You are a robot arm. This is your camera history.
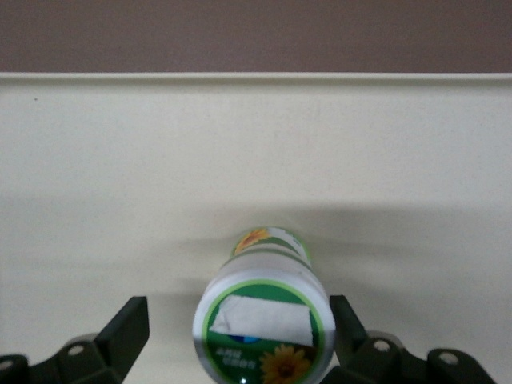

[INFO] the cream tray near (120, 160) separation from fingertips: 5 in
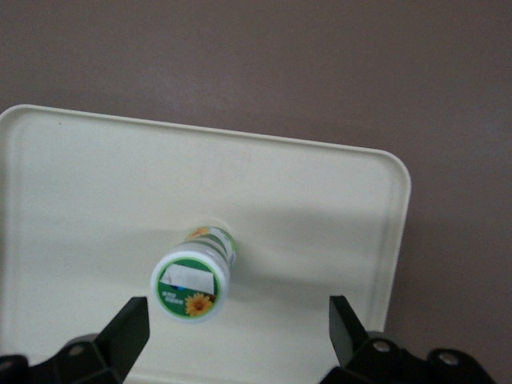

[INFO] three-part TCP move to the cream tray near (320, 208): Right 3 in; up 1 in; forward 6 in
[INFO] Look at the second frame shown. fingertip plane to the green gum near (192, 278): 2 in
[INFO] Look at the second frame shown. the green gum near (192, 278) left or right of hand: Left
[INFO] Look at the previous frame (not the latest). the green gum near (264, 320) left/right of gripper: Right
